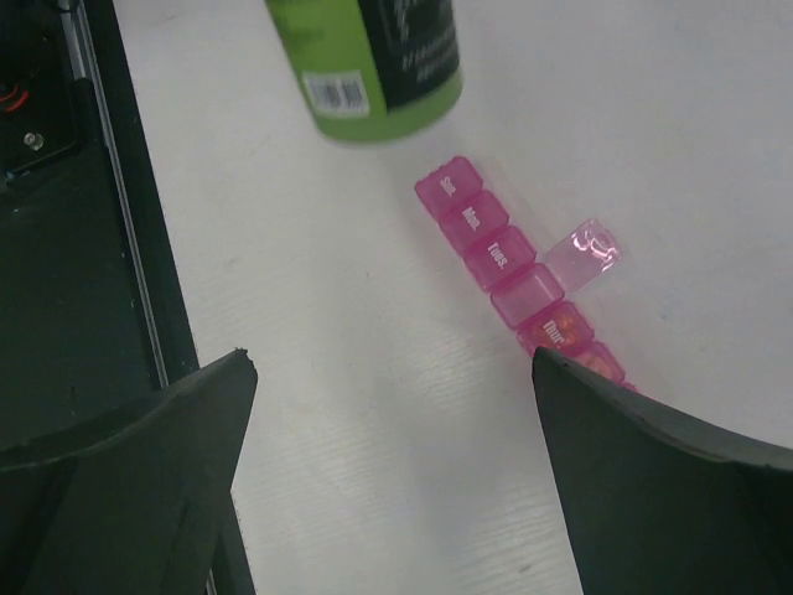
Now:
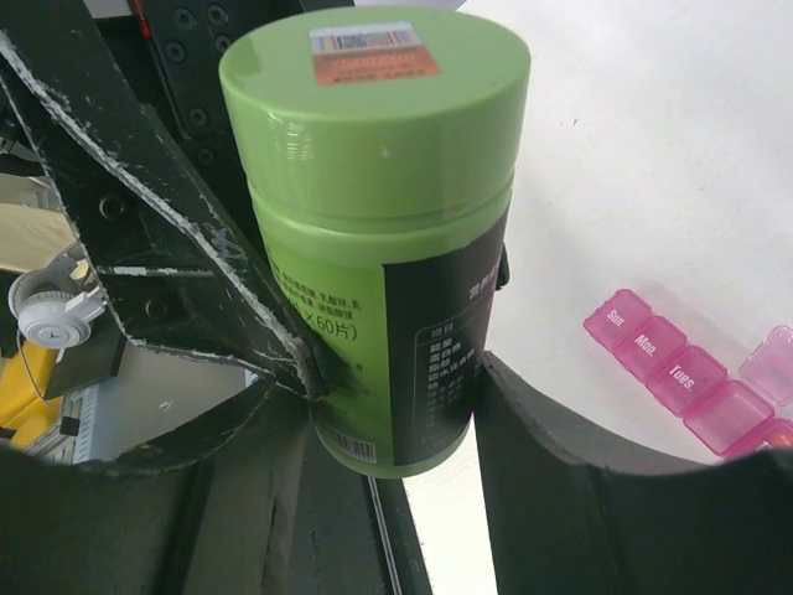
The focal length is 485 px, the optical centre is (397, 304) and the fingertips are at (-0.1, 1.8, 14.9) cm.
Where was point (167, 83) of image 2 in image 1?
out of view
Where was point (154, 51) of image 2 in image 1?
out of view
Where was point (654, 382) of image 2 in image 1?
[471, 256]
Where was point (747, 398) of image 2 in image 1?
[545, 281]
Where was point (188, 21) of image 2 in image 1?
out of view
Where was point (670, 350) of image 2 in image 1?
[493, 227]
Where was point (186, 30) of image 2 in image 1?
out of view
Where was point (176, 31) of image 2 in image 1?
out of view
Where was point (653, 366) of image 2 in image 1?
[473, 240]
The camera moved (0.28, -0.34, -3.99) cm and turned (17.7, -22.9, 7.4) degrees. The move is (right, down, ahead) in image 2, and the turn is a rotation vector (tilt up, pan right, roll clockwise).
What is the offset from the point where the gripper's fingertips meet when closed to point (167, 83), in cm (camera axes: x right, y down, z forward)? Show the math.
In image 1: out of view, so can't triangulate
Estimated depth ≈ 13.5 cm
Right of the camera = (x - centre x) · depth / focal length = (167 - 397) · 13.5 / 485 = -6.4 cm
Down from the camera = (y - centre y) · depth / focal length = (83 - 304) · 13.5 / 485 = -6.2 cm
Offset = (right, down, depth) - fingertips = (-6.4, -6.2, 13.5) - (-0.1, 1.8, 14.9) = (-6.3, -8.0, -1.4) cm
Between the fingers? no
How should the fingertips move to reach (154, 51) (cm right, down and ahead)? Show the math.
In image 1: out of view, so can't triangulate
Estimated depth ≈ 13.2 cm
Right of the camera = (x - centre x) · depth / focal length = (154 - 397) · 13.2 / 485 = -6.6 cm
Down from the camera = (y - centre y) · depth / focal length = (51 - 304) · 13.2 / 485 = -6.9 cm
Offset = (right, down, depth) - fingertips = (-6.6, -6.9, 13.2) - (-0.1, 1.8, 14.9) = (-6.5, -8.7, -1.7) cm
Between the fingers? no
